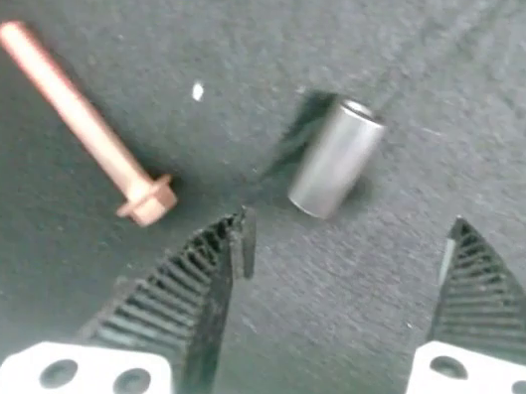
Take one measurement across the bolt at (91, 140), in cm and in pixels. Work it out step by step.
True size ~ 8.3 cm
Edges: (2, 47), (164, 215)
Size in the image = sqrt((164 - 2)**2 + (215 - 47)**2) = 233 px
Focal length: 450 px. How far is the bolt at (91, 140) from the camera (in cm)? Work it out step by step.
Depth = focal length * true size / size in the image = 450 * 8.3 / 233 = 16.0 cm
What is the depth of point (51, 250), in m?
0.194
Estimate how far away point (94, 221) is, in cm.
18.4
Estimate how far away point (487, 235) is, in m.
0.159
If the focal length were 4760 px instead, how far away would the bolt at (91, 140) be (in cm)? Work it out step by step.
Depth = focal length * true size / size in the image = 4760 * 8.3 / 233 = 169.6 cm
